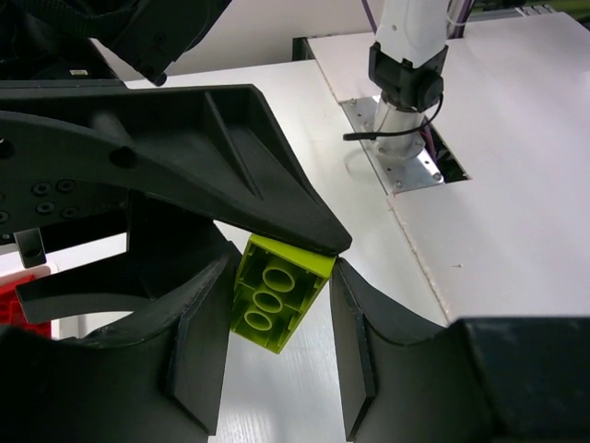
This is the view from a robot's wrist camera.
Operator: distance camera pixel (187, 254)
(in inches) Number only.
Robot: 7.5
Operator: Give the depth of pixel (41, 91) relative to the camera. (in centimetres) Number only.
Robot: 10.8
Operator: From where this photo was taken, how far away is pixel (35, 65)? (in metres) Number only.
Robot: 0.167
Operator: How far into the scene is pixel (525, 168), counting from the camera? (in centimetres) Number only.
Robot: 53.1
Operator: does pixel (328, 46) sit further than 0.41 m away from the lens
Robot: Yes.
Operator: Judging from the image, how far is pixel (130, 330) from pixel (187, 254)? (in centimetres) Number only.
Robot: 11.7
